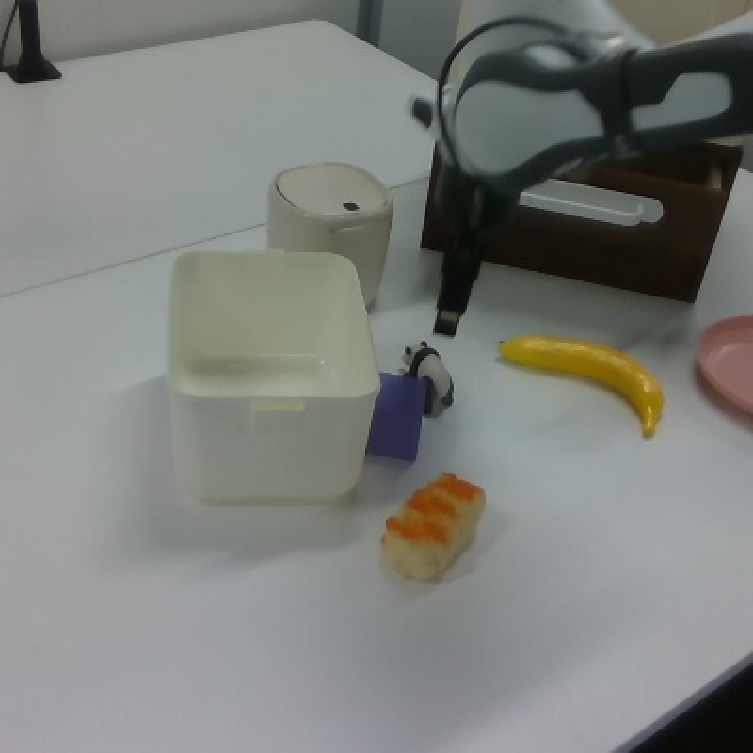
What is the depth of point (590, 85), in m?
0.757
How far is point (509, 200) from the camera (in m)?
0.995
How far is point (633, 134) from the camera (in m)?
0.749
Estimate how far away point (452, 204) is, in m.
1.000
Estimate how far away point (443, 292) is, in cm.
100.7
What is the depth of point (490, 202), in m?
0.987
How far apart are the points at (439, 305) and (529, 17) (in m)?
0.265
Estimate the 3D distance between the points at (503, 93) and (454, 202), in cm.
20.8
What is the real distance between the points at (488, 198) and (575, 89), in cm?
22.8
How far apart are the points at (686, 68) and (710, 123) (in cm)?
3.7
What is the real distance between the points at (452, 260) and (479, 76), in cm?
21.4
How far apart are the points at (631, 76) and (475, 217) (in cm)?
27.9
